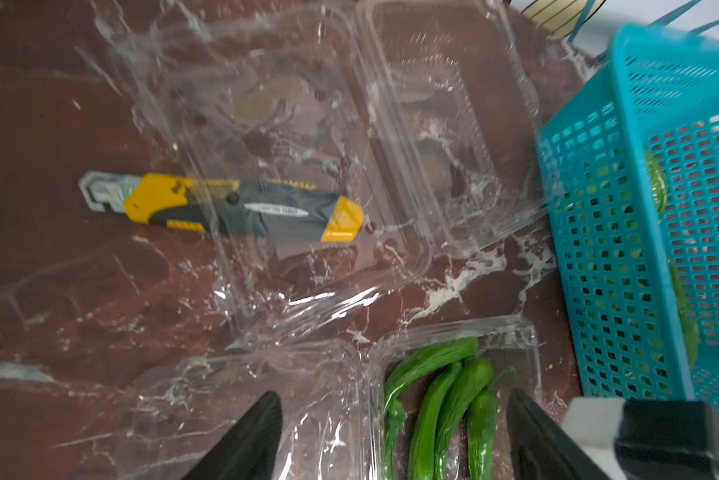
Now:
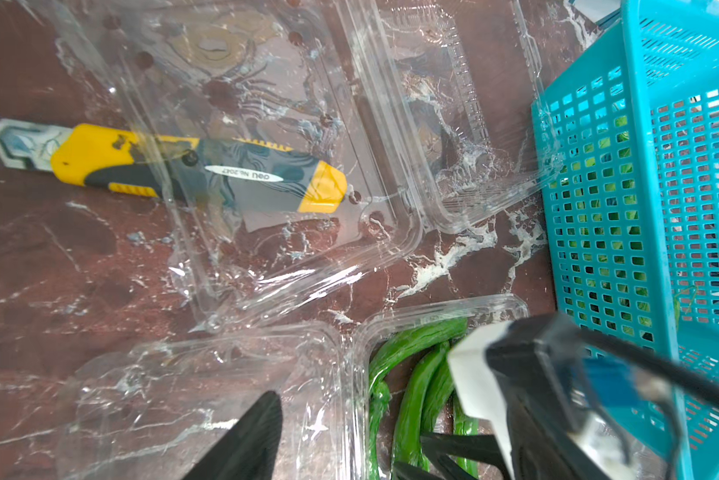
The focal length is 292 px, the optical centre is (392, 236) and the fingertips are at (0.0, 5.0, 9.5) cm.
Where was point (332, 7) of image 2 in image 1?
[349, 65]
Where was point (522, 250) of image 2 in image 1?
[532, 274]
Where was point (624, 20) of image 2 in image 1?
[611, 61]
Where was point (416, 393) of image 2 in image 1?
[430, 412]
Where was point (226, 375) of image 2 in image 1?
[257, 389]
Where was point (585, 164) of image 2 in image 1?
[588, 191]
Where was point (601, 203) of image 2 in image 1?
[605, 228]
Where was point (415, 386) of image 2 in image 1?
[428, 405]
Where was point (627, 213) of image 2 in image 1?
[630, 236]
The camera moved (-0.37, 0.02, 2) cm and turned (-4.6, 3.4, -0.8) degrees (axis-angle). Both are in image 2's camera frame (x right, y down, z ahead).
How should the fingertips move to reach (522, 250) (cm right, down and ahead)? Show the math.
In image 1: (532, 274)
Lens distortion: small
With the camera's turn undone = (532, 274) rotated by (4.6, -3.4, 0.8) degrees = (510, 251)
Disparity in x = 510 - 522 = -12 px
Pixels from centre = 510 - 392 = 118 px
Depth = (focal length * move right - pixels from centre * move ahead) / disparity = (292 * (-0.37) - 118 * 2) / (-12) = (-108.04 - 236) / (-12) = -344.04 / (-12) = 28.7 cm
Right of the camera = (x - centre x) * depth / focal length = (522 - 392) * 28.7 / 292 = 12.8 cm
Down from the camera = (y - centre y) * depth / focal length = (250 - 236) * 28.7 / 292 = 1.4 cm
Offset = (right, down, depth) - fingertips = (12.8, 1.4, 28.7) - (0.0, 5.0, 9.5) = (12.8, -3.6, 19.2) cm
Is that point where the fingertips would close? no
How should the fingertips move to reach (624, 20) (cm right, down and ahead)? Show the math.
In image 1: (611, 61)
Lens distortion: small
With the camera's turn undone = (611, 61) rotated by (4.6, -3.4, 0.8) degrees = (598, 39)
Disparity in x = 598 - 624 = -26 px
Pixels from centre = 598 - 392 = 206 px
Depth = (focal length * move right - pixels from centre * move ahead) / disparity = (292 * (-0.37) - 206 * 2) / (-26) = (-108.04 - 412) / (-26) = -520.04 / (-26) = 20.0 cm
Right of the camera ~ 15.9 cm
Down from the camera ~ -13.9 cm
Offset = (right, down, depth) - fingertips = (15.9, -13.9, 20.0) - (0.0, 5.0, 9.5) = (15.9, -18.9, 10.5) cm
Is that point where the fingertips would close? no
